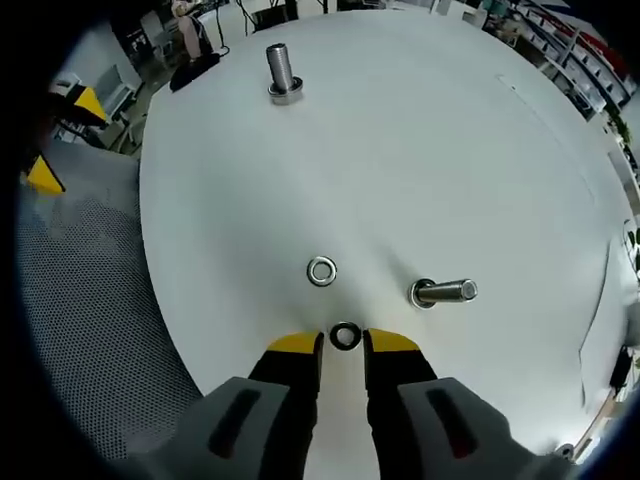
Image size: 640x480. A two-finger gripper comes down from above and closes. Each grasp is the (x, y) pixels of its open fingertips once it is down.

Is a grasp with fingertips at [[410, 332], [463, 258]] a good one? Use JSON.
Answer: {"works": true}

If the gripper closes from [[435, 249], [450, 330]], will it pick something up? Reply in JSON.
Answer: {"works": true}

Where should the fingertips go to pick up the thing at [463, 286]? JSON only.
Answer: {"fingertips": [[416, 278], [460, 307]]}

